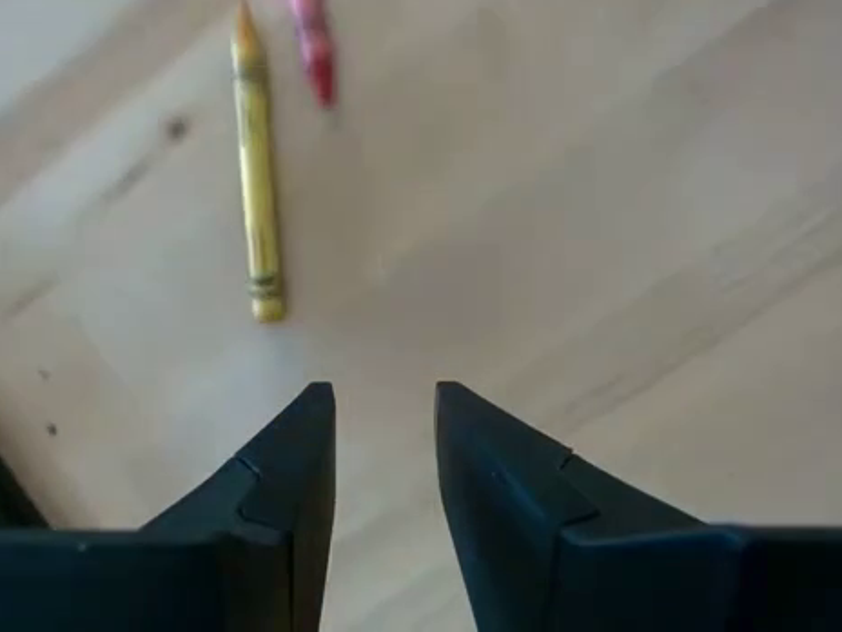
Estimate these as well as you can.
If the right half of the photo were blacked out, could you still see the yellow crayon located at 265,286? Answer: yes
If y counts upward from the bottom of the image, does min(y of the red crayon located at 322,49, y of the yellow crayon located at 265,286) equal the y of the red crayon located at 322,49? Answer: no
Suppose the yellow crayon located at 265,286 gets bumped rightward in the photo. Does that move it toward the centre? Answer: yes
